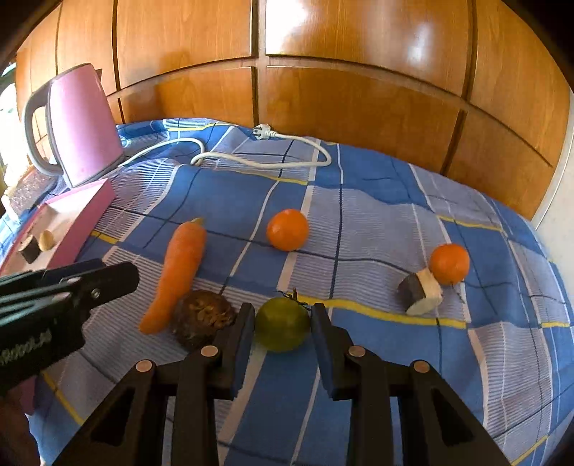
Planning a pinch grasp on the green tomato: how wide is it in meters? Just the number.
0.030
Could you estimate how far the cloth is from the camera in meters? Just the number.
0.095
